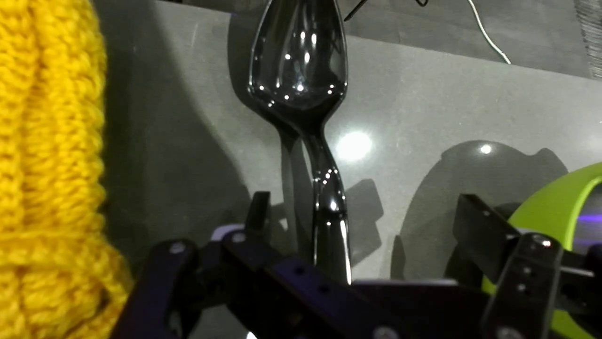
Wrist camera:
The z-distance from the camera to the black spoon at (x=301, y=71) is 16.8 cm.
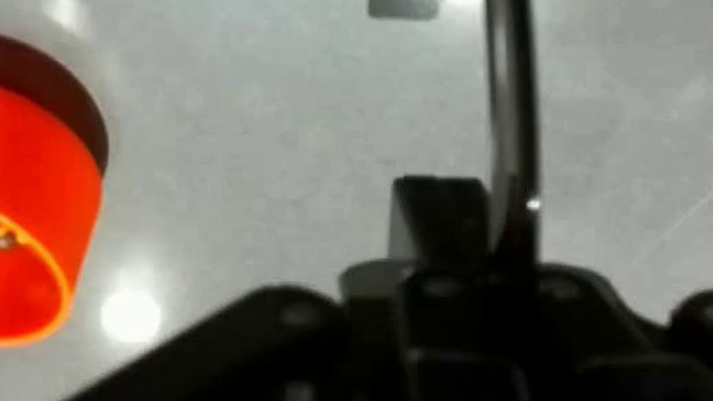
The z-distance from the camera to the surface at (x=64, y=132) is 22.0 cm.
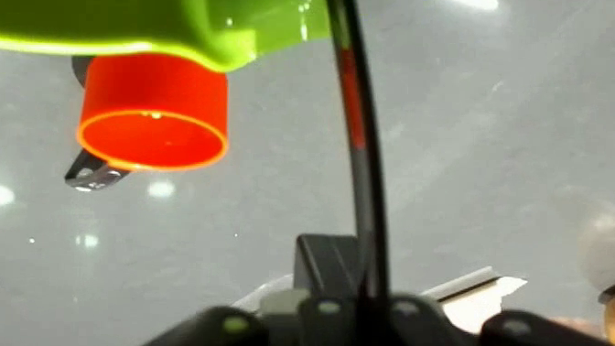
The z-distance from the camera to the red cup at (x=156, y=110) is 24.7 cm.
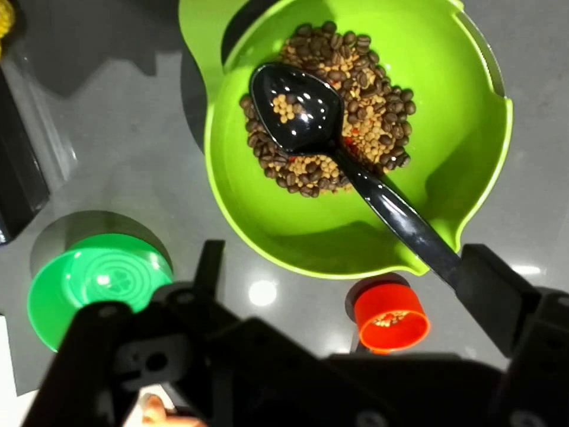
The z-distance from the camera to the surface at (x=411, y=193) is 35.5 cm.
